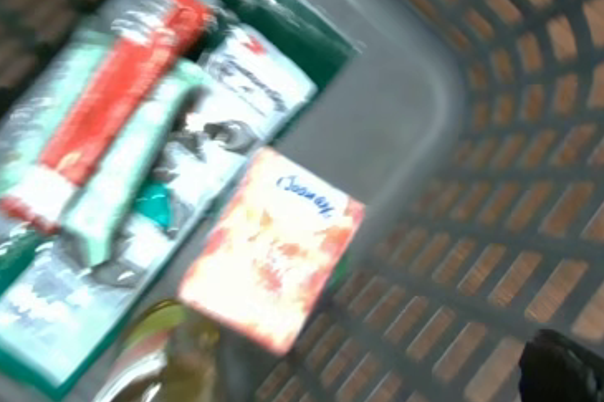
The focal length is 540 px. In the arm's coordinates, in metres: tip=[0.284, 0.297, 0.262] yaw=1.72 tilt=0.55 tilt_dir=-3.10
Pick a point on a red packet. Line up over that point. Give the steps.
Red packet: at (255, 278)
Spot straight below the gripper: (225, 279)
Offset right in the picture ≈ 0.012 m
Offset up in the picture ≈ 0.001 m
Picture right, in the arm's axes = (cos(yaw), sin(yaw)) = (cos(1.72), sin(1.72)) = (-0.149, 0.989)
Picture up, in the arm's axes = (-sin(yaw), cos(yaw)) = (-0.989, -0.149)
Move = offset right × picture right + offset up × picture up = 0.012 × (-0.149, 0.989) + 0.001 × (-0.989, -0.149) = (-0.003, 0.012) m
Target = tip + move = (0.284, 0.297) + (-0.003, 0.012) = (0.281, 0.309) m
Length of the move = √((-0.003)² + 0.012²) = 0.012 m
Lined up before moving (within 0.02 m)? 0.012 < 0.02, so yes
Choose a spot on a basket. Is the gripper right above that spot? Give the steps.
Basket: at (541, 121)
Spot straight below the gripper: (225, 279)
Offset right in the picture ≈ 0.161 m
Offset up in the picture ≈ 0.076 m
Picture right, in the arm's axes = (cos(yaw), sin(yaw)) = (cos(1.72), sin(1.72)) = (-0.149, 0.989)
Picture up, in the arm's axes = (-sin(yaw), cos(yaw)) = (-0.989, -0.149)
Move = offset right × picture right + offset up × picture up = 0.161 × (-0.149, 0.989) + 0.076 × (-0.989, -0.149) = (-0.099, 0.148) m
Target = tip + move = (0.284, 0.297) + (-0.099, 0.148) = (0.185, 0.445) m
Length of the move = √((-0.099)² + 0.148²) = 0.178 m
Lined up (within 0.02 m)? 0.178 ≥ 0.02, so no
